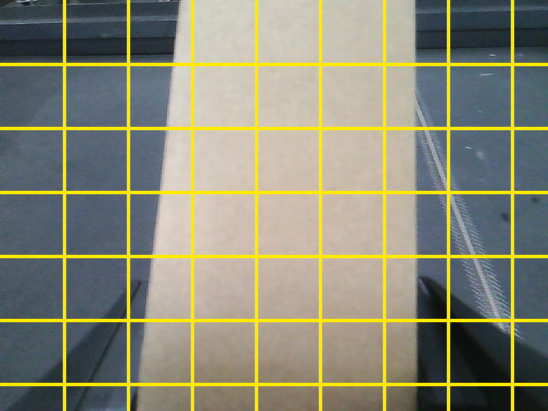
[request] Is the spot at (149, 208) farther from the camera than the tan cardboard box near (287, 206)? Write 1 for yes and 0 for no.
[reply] 1
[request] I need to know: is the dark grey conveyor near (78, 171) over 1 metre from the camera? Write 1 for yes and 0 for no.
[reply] 0
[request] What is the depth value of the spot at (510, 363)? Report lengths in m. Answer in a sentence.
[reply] Relative to the camera, the spot at (510, 363) sits at a depth of 0.066 metres.
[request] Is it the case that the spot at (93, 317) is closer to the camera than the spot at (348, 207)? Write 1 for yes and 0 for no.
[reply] 0
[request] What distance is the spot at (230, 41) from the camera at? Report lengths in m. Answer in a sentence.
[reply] The spot at (230, 41) appears at a camera distance of 0.088 metres.
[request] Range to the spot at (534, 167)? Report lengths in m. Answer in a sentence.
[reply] In this image, the depth of the spot at (534, 167) is roughly 0.566 metres.
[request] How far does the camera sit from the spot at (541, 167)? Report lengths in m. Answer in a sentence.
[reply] The spot at (541, 167) is at a depth of 0.564 metres.
